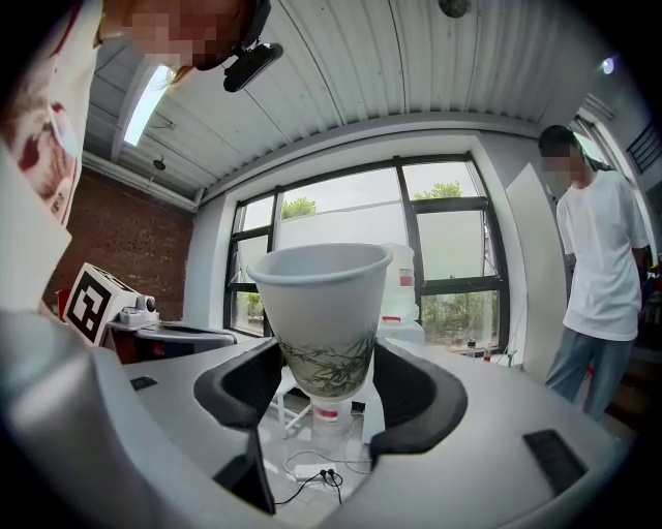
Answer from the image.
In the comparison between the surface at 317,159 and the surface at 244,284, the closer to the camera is the surface at 317,159.
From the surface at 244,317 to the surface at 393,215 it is 2.45 metres.
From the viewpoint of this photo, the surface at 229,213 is 2.28 metres away.
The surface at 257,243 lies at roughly 2.21 metres from the camera.
